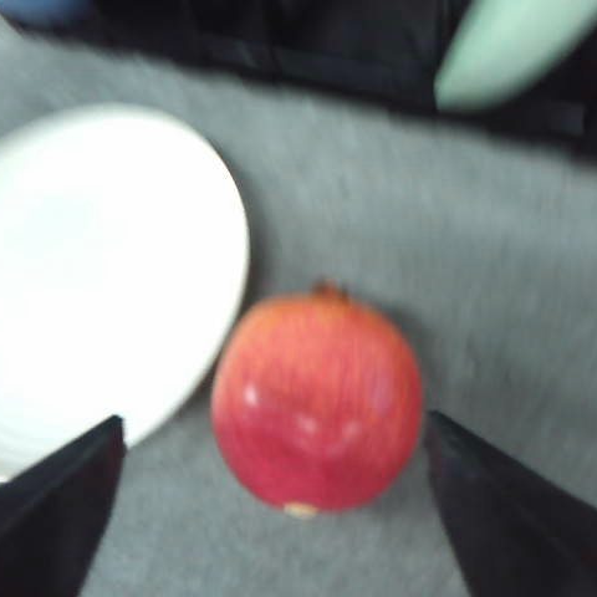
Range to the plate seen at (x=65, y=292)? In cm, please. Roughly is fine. 31 centimeters.
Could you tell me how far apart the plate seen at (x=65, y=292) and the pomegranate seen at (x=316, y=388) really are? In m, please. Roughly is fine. 0.19 meters.
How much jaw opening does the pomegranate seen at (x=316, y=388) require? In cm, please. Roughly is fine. 7 centimeters.
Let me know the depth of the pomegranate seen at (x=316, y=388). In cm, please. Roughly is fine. 18 centimeters.
